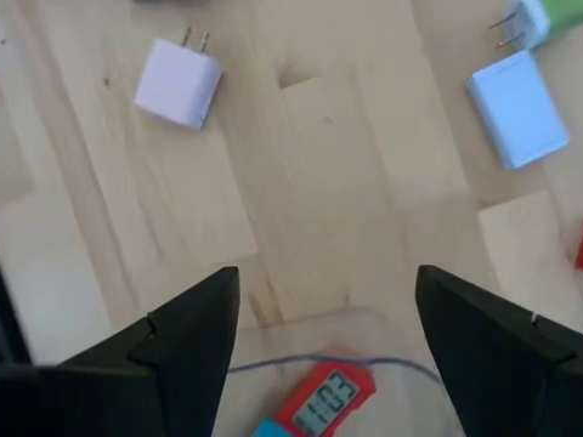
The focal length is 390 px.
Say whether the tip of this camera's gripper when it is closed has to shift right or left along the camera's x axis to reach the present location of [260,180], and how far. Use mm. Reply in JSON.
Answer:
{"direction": "left", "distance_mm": 32}

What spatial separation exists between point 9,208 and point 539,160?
363 millimetres

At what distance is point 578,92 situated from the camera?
0.784 ft

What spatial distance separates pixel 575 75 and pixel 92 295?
0.350m

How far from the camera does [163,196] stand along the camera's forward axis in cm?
27.1

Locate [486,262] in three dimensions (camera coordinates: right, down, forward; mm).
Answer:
(125, 28, 251)

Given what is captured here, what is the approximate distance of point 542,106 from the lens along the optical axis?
0.227 meters

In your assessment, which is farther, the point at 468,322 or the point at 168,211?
the point at 168,211

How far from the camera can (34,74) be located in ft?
0.904

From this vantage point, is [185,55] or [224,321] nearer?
[224,321]

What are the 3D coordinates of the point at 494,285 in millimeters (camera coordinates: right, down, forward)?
(131, 43, 252)

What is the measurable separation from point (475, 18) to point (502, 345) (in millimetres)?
241

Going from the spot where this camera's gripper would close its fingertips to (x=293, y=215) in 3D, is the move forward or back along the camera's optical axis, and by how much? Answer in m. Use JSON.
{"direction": "forward", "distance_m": 0.153}

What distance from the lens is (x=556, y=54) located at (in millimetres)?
239

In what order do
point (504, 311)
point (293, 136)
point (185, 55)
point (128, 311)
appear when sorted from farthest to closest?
point (128, 311), point (293, 136), point (185, 55), point (504, 311)

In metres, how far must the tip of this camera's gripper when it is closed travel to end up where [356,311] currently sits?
0.162

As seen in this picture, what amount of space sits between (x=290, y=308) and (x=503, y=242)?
144mm

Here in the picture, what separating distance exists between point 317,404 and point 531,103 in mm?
226

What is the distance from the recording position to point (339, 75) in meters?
0.253

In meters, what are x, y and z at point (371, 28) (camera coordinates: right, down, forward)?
(0.051, -0.121, 0.249)

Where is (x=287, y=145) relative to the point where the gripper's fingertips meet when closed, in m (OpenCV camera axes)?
(-0.015, -0.066, 0.151)

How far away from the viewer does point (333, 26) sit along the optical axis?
25.2 cm

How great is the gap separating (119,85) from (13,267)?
6.05 inches

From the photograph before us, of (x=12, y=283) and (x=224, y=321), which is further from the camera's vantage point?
(x=12, y=283)

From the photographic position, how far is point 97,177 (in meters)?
0.275

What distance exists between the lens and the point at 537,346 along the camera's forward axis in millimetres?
62

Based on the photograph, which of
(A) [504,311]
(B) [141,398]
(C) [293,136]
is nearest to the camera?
(B) [141,398]
